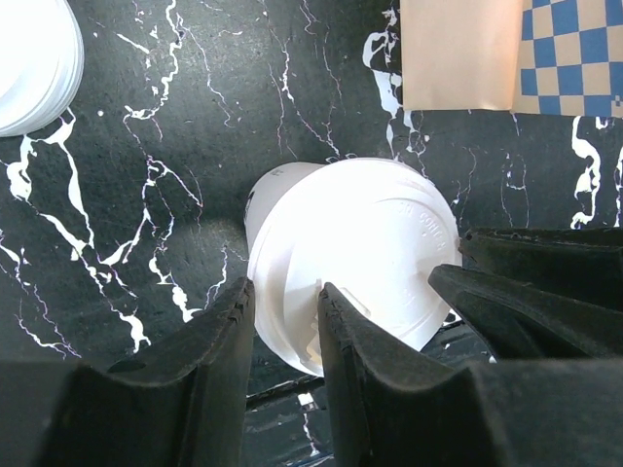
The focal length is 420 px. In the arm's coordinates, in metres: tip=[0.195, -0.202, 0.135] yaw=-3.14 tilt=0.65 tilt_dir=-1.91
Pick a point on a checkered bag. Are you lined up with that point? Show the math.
Checkered bag: at (615, 53)
Going straight down, the gripper lands at: (284, 287)
Gap right in the picture ≈ 0.110 m
Gap up in the picture ≈ 0.079 m
Picture right, in the arm's axes = (cos(yaw), sin(yaw)) = (cos(-3.14), sin(-3.14)) = (-1.000, -0.002)
Picture up, in the arm's axes = (-sin(yaw), cos(yaw)) = (0.002, -1.000)
Move = gap right · picture right + gap up · picture up = 0.110 · (-1.000, -0.002) + 0.079 · (0.002, -1.000) = (-0.110, -0.079) m
Target = tip + move = (0.195, -0.202) + (-0.110, -0.079) = (0.085, -0.281) m
Length of the move = √((-0.110)² + (-0.079)²) = 0.135 m
Lined up (within 0.02 m)? 0.135 ≥ 0.02, so no
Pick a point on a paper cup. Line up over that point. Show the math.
Paper cup: at (351, 226)
Going straight down, the gripper lands at: (284, 287)
Gap right in the picture ≈ 0.024 m
Gap up in the picture ≈ 0.021 m
Picture right, in the arm's axes = (cos(yaw), sin(yaw)) = (cos(-3.14), sin(-3.14)) = (-1.000, -0.002)
Picture up, in the arm's axes = (-sin(yaw), cos(yaw)) = (0.002, -1.000)
Move = gap right · picture right + gap up · picture up = 0.024 · (-1.000, -0.002) + 0.021 · (0.002, -1.000) = (-0.024, -0.021) m
Target = tip + move = (0.195, -0.202) + (-0.024, -0.021) = (0.171, -0.223) m
Length of the move = √((-0.024)² + (-0.021)²) = 0.032 m
Already lined up (within 0.02 m)? 0.032 ≥ 0.02, so no
